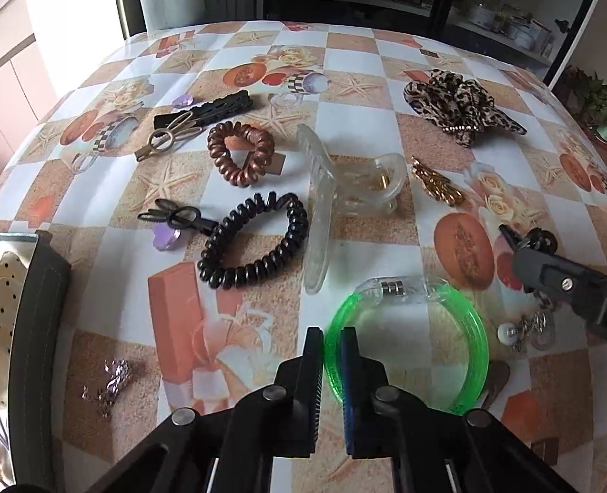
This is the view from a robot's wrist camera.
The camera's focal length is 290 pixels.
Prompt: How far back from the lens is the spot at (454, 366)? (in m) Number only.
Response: 0.119

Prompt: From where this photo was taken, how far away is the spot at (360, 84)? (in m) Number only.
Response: 0.240

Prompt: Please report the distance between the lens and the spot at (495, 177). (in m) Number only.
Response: 0.186

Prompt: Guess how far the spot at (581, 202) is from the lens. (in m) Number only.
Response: 0.178

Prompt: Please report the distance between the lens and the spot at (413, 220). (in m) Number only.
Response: 0.161

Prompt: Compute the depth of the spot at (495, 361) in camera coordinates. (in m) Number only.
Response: 0.119

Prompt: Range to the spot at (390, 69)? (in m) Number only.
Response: 0.263

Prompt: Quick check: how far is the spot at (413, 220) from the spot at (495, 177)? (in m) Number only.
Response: 0.094

